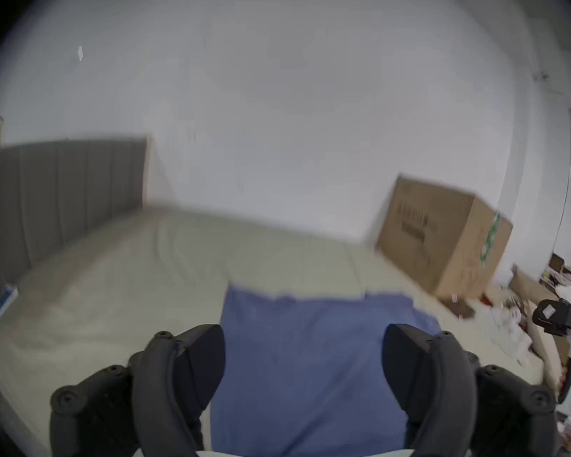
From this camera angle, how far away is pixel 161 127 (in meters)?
0.934

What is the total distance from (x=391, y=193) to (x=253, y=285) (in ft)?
3.533

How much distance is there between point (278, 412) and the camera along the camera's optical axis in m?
0.230

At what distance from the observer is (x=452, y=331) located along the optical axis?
1.592 feet

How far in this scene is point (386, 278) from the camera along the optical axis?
83.5cm

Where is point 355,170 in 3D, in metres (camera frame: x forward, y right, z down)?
(1.127, 0.410, -0.350)

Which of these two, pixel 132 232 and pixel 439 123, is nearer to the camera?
pixel 132 232

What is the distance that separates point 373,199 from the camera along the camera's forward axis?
119.4 centimetres

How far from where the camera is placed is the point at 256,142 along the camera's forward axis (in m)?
1.030

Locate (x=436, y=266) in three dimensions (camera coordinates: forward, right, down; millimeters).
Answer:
(732, 682, 168)

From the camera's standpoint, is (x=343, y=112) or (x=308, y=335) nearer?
(x=308, y=335)

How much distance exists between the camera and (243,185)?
109.6 centimetres

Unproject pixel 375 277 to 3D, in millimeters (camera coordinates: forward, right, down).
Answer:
(813, 396, 217)

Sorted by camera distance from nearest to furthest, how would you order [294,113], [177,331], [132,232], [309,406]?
[309,406]
[177,331]
[132,232]
[294,113]

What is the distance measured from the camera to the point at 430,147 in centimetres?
110.2

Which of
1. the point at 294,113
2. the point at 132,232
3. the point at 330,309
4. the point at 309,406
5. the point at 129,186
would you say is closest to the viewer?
the point at 309,406

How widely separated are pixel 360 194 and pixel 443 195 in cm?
50.9

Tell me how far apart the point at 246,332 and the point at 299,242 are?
2.191 ft

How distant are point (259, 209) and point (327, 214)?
1.331ft

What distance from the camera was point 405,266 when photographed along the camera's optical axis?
0.940m

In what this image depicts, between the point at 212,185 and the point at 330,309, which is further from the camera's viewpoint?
the point at 212,185

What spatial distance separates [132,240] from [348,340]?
0.792m

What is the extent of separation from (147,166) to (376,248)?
1536 millimetres
